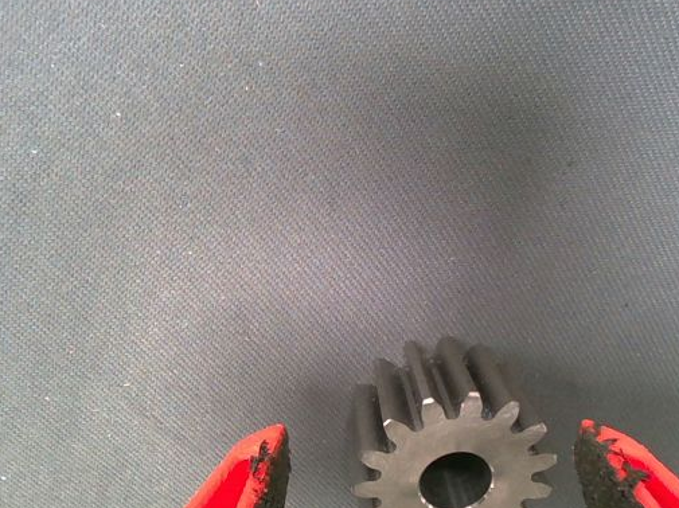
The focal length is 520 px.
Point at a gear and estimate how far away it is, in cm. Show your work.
Position in the image: (451, 425)
Edge pixels: (360, 448), (534, 445)
Apparent size = sqrt((534 - 360)^2 + (448 - 445)^2) = 174 px
True size ≈ 3.5 cm
Depth = focal length * true size / apparent size = 520 * 3.5 / 174 = 10.5 cm
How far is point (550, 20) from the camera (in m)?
0.101
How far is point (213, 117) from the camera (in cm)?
10.1
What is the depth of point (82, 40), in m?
0.094
